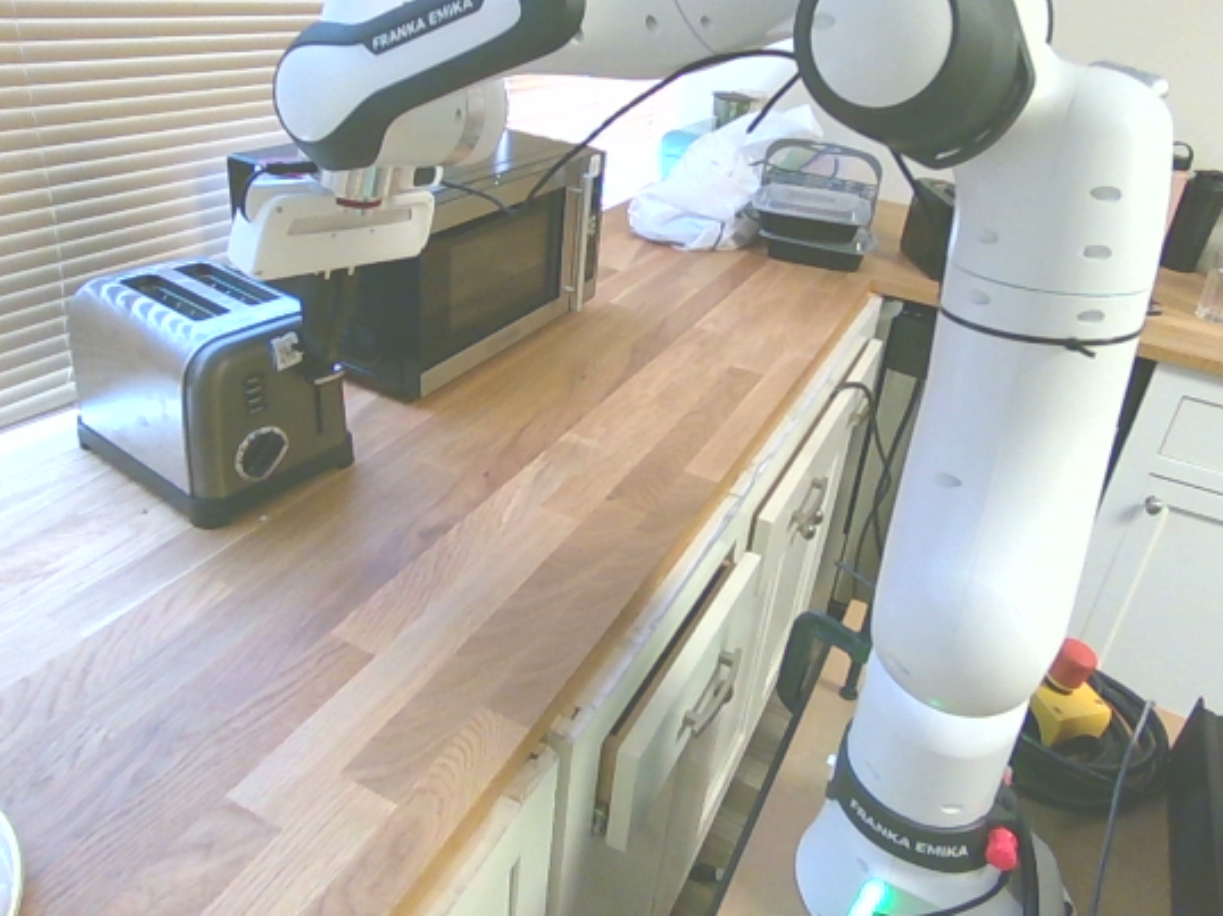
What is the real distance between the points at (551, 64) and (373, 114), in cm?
12.9
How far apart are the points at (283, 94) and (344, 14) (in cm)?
12.0
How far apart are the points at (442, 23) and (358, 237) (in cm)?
30.0
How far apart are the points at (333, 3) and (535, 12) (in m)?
0.260
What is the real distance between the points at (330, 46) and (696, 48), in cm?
24.6
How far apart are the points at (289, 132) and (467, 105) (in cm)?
12.9
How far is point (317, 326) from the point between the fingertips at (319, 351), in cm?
3.5
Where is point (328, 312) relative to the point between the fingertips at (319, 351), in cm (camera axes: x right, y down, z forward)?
1.9, -3.5, -3.0
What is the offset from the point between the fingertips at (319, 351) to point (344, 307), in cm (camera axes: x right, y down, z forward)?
2.9, -4.0, -1.6
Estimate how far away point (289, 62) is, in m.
0.616
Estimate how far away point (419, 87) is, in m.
0.579
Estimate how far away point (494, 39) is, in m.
0.548
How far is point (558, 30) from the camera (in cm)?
53.9
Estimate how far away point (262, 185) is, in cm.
72.0
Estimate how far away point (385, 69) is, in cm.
58.6
